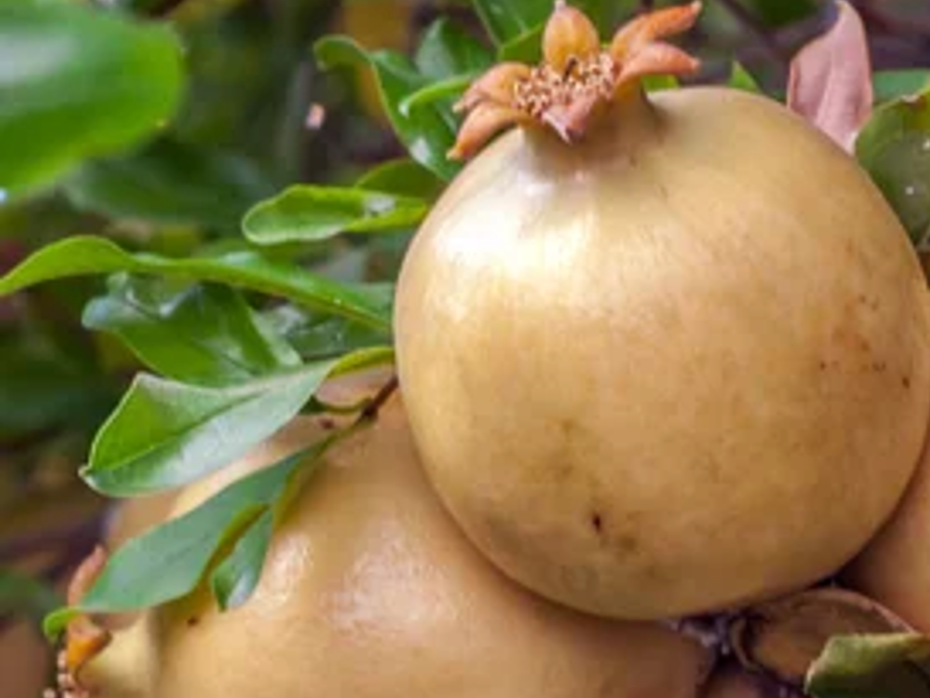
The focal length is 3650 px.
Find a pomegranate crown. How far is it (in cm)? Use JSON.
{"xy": [574, 76], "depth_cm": 48.6}
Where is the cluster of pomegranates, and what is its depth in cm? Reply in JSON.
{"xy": [696, 488], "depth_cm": 47.8}
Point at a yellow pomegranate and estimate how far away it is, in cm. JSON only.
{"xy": [366, 679], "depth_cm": 50.3}
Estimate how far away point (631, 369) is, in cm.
47.2
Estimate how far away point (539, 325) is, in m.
0.473
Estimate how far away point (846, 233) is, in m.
0.488
